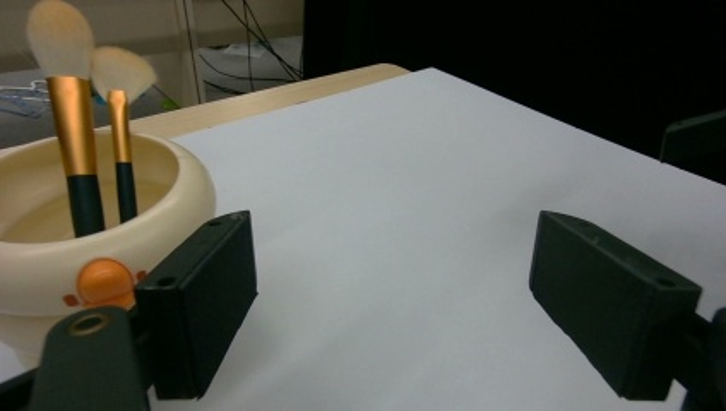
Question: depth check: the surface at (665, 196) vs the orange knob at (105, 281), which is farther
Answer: surface at (665, 196)

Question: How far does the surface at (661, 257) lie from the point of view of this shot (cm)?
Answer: 31.1

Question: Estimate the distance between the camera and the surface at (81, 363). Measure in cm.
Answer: 5.0

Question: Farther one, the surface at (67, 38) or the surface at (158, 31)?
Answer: surface at (158, 31)

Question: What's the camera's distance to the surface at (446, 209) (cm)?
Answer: 33.3

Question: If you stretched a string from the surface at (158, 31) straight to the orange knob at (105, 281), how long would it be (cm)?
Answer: 157.4

